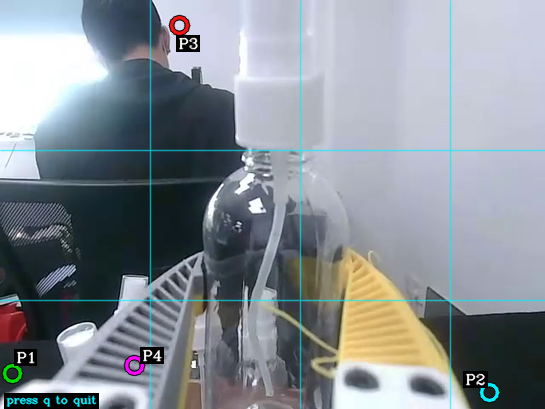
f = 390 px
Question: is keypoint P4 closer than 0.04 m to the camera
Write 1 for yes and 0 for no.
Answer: 0

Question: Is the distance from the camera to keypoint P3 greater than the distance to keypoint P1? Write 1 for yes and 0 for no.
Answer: 1

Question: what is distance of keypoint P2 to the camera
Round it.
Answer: 0.41 m

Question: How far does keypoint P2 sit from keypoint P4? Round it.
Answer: 0.45 m

